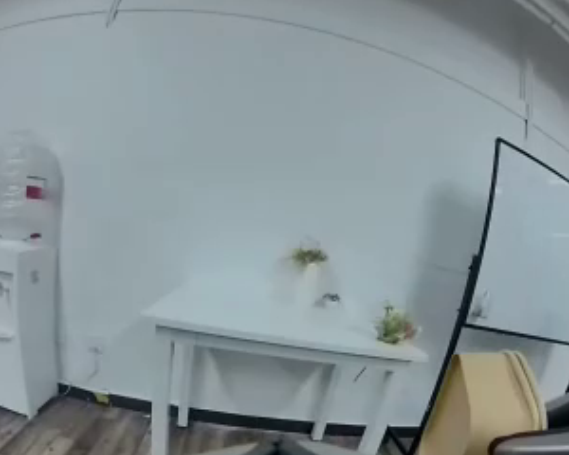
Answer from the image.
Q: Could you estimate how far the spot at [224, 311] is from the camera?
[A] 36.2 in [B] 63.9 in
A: [A]
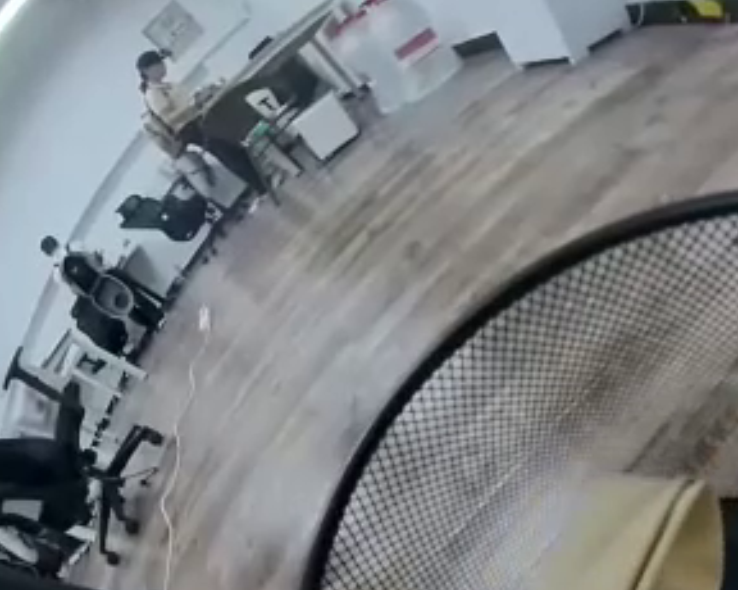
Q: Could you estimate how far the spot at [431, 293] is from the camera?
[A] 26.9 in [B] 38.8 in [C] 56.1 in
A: [A]
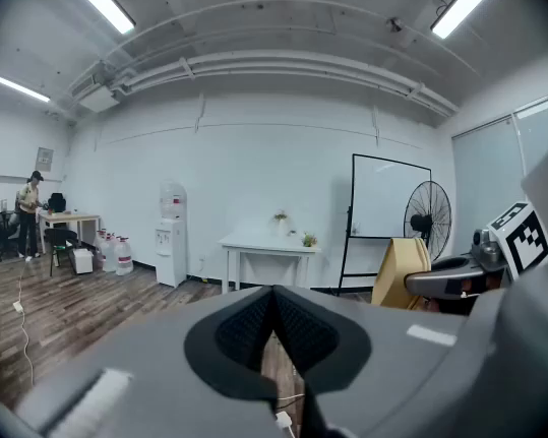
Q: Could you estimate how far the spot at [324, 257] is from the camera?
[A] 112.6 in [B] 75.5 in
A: [B]
